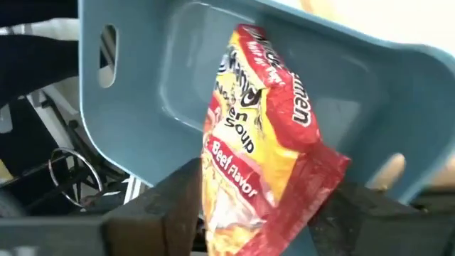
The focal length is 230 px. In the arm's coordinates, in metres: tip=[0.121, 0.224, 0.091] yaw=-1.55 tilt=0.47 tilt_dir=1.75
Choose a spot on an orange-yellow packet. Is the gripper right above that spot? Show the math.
Orange-yellow packet: pixel (274, 173)
Where the gripper would land: (251, 167)
Offset right in the image ≈ 0.016 m
Offset up in the image ≈ 0.017 m (measured in the arm's xy plane; from this camera angle, the point appears below the landing spot)
Image right, in the arm's axes = (cos(yaw), sin(yaw)) = (cos(-1.55), sin(-1.55)) = (0.021, -1.000)
Image up, in the arm's axes = (-sin(yaw), cos(yaw)) = (1.000, 0.021)
Move = offset right × image right + offset up × image up = 0.016 × (0.021, -1.000) + 0.017 × (1.000, 0.021) = (0.017, -0.016) m
Goal = tip + move = (0.121, 0.224) + (0.017, -0.016) = (0.138, 0.208) m
Length of the move = √(0.017² + (-0.016)²) = 0.023 m
Lined up (within 0.02 m)? 0.023 ≥ 0.02, so no
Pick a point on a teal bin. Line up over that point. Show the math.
Teal bin: pixel (379, 82)
Where the gripper would land: (251, 167)
Offset right in the image ≈ 0.055 m
Offset up in the image ≈ 0.025 m
Image right, in the arm's axes = (cos(yaw), sin(yaw)) = (cos(-1.55), sin(-1.55)) = (0.021, -1.000)
Image up, in the arm's axes = (-sin(yaw), cos(yaw)) = (1.000, 0.021)
Move = offset right × image right + offset up × image up = 0.055 × (0.021, -1.000) + 0.025 × (1.000, 0.021) = (0.026, -0.054) m
Goal = tip + move = (0.121, 0.224) + (0.026, -0.054) = (0.147, 0.170) m
Length of the move = √(0.026² + (-0.054)²) = 0.060 m
Lined up before moving (within 0.02 m)? 0.060 ≥ 0.02, so no
